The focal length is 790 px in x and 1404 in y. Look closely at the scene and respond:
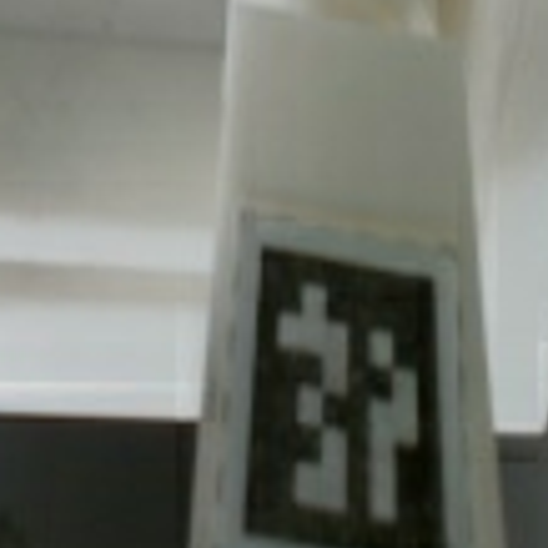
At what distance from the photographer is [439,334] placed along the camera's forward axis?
8.9cm

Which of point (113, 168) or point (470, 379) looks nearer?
point (470, 379)

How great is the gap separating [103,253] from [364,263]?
2.48 inches

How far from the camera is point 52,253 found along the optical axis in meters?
0.140

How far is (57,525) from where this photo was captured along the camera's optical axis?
0.240m

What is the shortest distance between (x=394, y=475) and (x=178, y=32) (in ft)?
0.271

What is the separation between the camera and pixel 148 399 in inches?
6.09

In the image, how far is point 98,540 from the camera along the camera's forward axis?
0.799 ft

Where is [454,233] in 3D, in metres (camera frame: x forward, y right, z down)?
(0.094, 0.022, -0.003)

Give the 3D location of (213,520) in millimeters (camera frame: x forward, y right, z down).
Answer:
(79, -6, 14)

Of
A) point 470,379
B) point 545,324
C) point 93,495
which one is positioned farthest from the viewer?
point 93,495

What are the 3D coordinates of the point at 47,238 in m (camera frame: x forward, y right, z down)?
(0.139, -0.039, -0.004)

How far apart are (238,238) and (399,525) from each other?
26 mm

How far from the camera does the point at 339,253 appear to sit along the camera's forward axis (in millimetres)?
92

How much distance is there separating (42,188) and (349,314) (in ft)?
0.235

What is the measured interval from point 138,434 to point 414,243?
138 mm

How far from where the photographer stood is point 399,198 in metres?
0.095

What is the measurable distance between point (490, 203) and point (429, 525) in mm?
56

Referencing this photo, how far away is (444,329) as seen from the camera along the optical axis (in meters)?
0.089

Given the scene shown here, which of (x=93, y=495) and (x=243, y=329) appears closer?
(x=243, y=329)

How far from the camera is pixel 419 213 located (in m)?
0.095

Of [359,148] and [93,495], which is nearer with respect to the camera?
[359,148]

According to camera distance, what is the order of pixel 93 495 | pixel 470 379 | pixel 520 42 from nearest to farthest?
1. pixel 470 379
2. pixel 520 42
3. pixel 93 495
